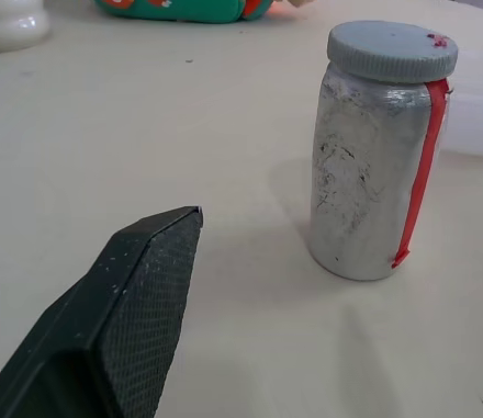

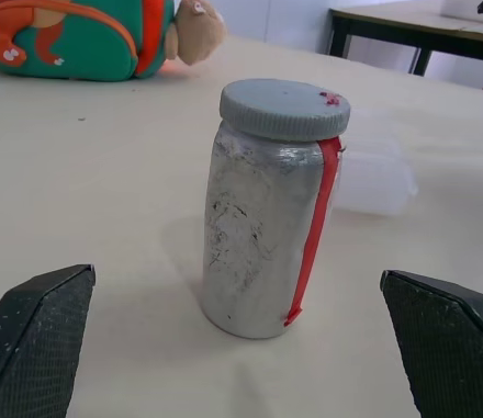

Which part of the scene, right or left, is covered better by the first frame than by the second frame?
left
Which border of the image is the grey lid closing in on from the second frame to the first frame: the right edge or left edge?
right edge
